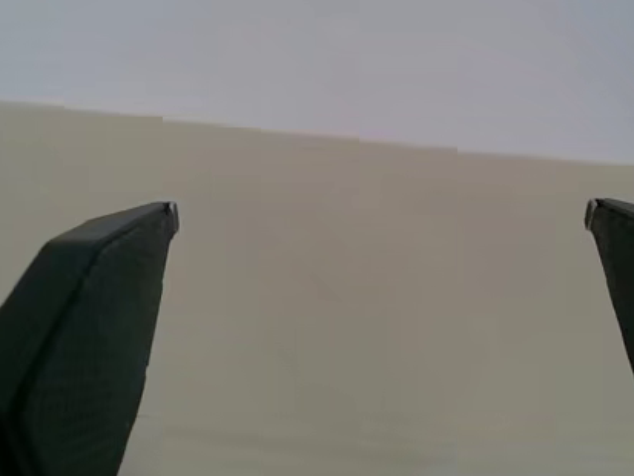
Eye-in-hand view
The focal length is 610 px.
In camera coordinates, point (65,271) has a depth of 0.073 meters.
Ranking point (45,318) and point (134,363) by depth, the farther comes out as point (134,363).
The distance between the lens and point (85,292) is 0.070 meters.
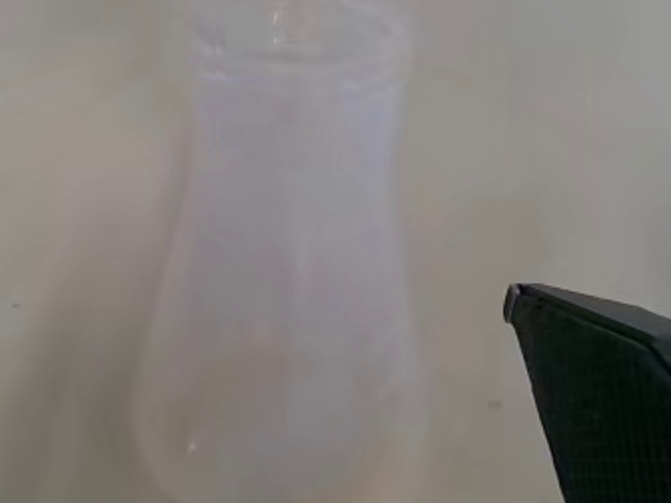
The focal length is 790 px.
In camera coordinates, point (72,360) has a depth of 0.223 meters.
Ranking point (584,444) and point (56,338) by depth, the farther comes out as point (56,338).
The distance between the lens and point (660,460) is 0.076 meters.
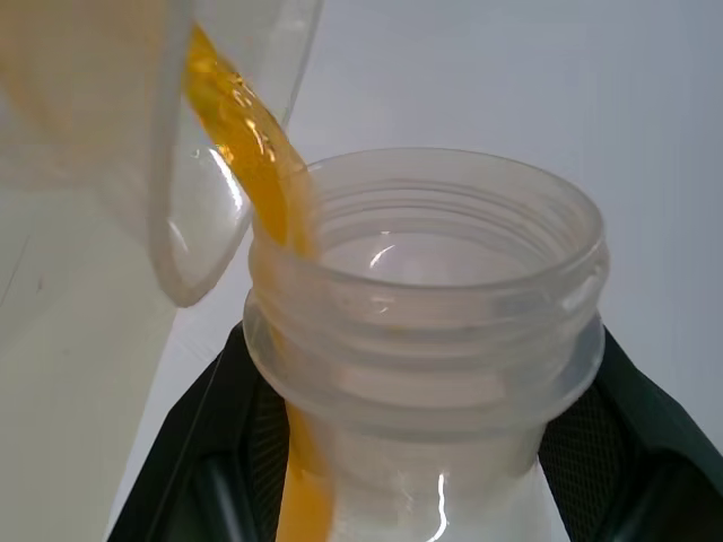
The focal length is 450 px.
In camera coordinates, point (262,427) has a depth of 0.065 meters.
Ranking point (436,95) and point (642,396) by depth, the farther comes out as point (436,95).
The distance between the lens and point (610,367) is 0.070 meters.
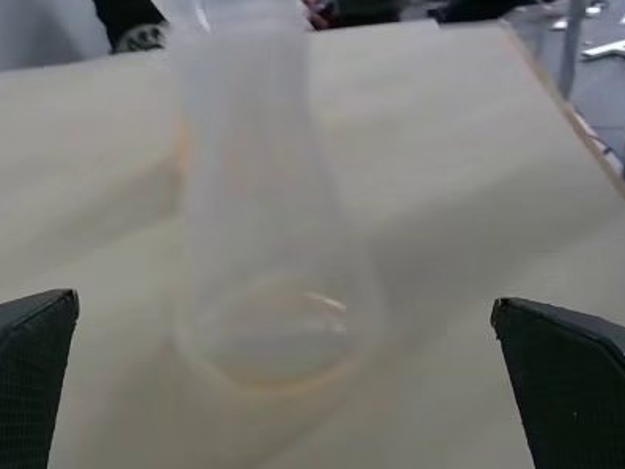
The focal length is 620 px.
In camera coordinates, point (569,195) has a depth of 0.351 meters.
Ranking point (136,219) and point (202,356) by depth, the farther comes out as point (136,219).
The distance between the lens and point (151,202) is 0.391 meters.
